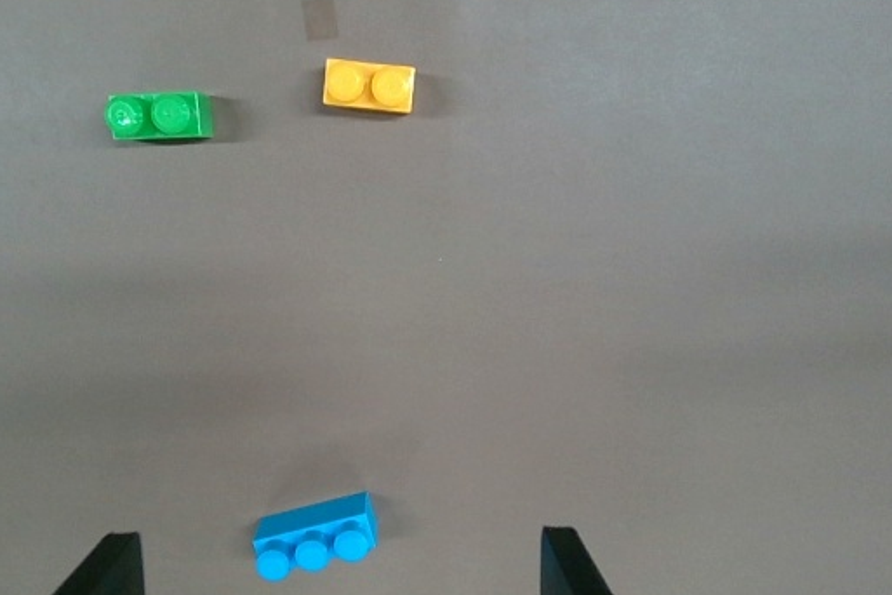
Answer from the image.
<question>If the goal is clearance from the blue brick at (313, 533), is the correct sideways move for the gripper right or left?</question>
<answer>Right.</answer>
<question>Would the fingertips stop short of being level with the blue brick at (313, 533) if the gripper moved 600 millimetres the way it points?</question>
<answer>Nope.</answer>
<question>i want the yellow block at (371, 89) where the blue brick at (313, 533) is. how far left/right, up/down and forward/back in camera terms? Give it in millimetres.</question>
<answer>48 millimetres left / 334 millimetres down / 67 millimetres forward.</answer>
